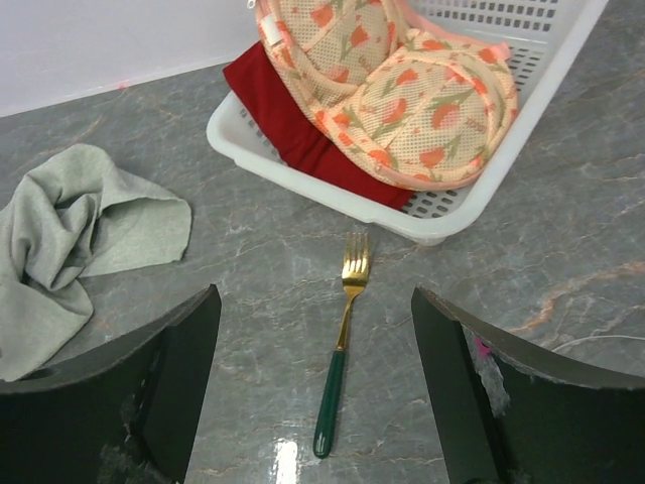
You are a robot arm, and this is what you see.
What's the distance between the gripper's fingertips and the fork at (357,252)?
0.235 metres
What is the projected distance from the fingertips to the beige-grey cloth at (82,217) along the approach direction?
0.251 metres
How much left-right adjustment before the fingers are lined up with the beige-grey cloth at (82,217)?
left: 0.284 metres
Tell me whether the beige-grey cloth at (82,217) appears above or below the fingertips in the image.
above
